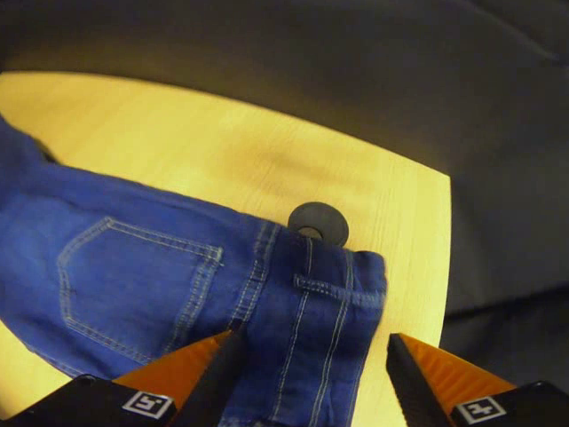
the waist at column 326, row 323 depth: 0.212 metres
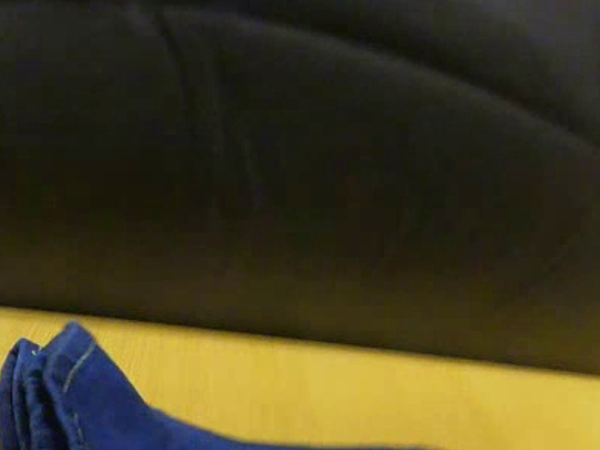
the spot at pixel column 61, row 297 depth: 0.276 metres
